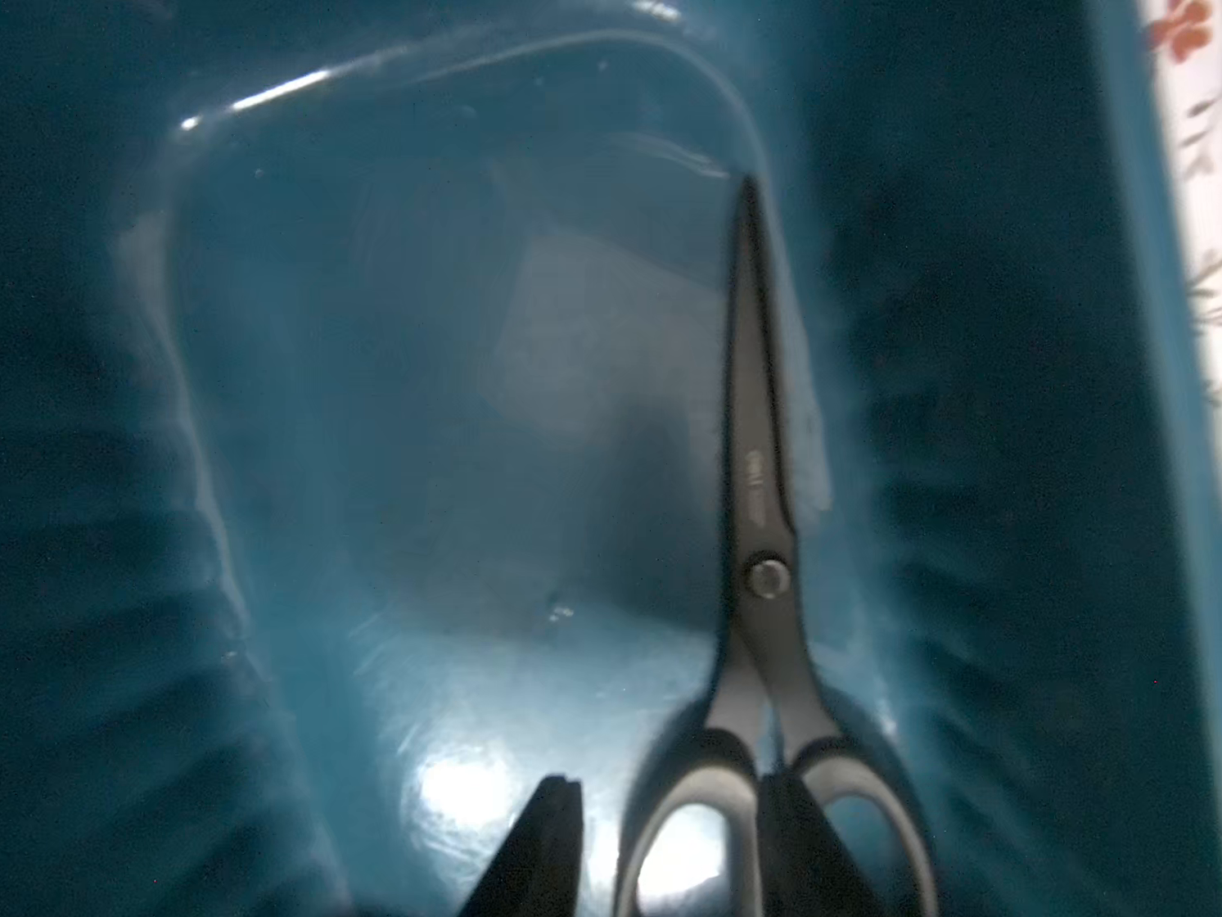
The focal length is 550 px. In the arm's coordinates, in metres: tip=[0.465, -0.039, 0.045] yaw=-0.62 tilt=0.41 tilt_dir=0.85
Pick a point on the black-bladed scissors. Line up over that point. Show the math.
Black-bladed scissors: at (764, 670)
Spot straight below the gripper: (657, 723)
Error right in the picture ≈ 0.022 m
Error up in the picture ≈ 0.013 m
Picture right, in the arm's axes = (cos(yaw), sin(yaw)) = (cos(-0.62), sin(-0.62)) = (0.814, -0.581)
Picture up, in the arm's axes = (-sin(yaw), cos(yaw)) = (0.581, 0.814)
Move = error right × picture right + error up × picture up = 0.022 × (0.814, -0.581) + 0.013 × (0.581, 0.814) = (0.025, -0.002) m
Target = tip + move = (0.465, -0.039) + (0.025, -0.002) = (0.490, -0.041) m
Distance to move = √(0.025² + (-0.002)²) = 0.025 m
Lined up already (within 0.02 m)? 0.025 ≥ 0.02, so no
